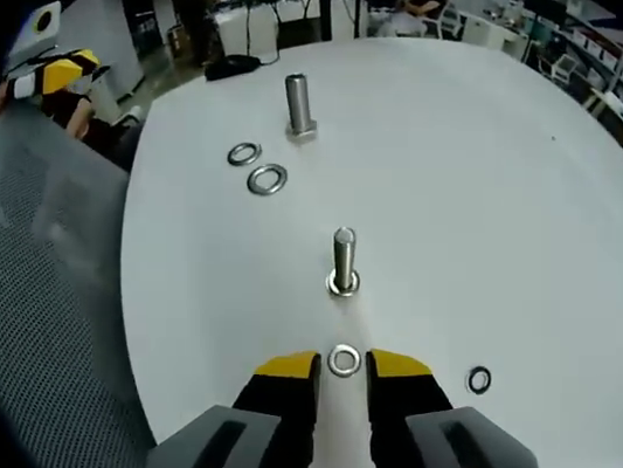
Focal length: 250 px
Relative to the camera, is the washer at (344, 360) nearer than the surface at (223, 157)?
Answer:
Yep.
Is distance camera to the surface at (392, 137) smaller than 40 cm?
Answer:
Yep.
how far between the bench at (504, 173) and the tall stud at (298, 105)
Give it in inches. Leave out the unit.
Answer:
8.5
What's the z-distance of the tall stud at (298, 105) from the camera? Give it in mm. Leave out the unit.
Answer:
202
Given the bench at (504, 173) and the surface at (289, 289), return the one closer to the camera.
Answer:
surface at (289, 289)
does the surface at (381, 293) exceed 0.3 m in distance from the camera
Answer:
Nope.
